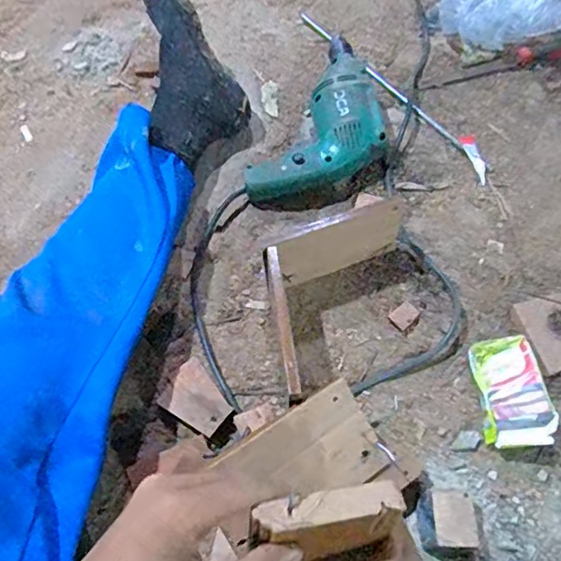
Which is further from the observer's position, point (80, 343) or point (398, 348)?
point (398, 348)

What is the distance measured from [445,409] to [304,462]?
6.37 inches

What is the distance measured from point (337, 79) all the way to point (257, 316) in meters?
0.32

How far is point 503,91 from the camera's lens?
76.4 cm

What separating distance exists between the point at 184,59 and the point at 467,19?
384mm

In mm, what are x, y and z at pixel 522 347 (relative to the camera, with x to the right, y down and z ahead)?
(236, 65, 544)

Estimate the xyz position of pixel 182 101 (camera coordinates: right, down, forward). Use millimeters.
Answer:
(-118, -216, 676)

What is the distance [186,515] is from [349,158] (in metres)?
0.48

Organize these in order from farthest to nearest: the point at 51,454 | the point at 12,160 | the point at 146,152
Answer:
1. the point at 12,160
2. the point at 146,152
3. the point at 51,454

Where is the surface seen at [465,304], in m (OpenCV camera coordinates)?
(0.197, 0.026, 0.594)

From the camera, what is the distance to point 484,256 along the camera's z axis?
626 mm

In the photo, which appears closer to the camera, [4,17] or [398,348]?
[398,348]

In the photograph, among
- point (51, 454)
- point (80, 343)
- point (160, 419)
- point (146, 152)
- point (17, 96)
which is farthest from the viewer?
point (17, 96)

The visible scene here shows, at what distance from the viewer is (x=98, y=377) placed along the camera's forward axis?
47.7 cm

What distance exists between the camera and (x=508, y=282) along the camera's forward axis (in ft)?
1.99

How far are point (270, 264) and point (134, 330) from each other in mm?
139

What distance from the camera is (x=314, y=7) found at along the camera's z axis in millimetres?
882

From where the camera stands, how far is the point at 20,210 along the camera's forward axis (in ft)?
2.25

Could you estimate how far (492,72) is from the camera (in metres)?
0.78

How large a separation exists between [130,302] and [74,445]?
14.0cm

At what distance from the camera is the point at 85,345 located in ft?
1.61

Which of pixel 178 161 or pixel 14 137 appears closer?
pixel 178 161

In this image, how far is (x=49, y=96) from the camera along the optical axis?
0.82 meters
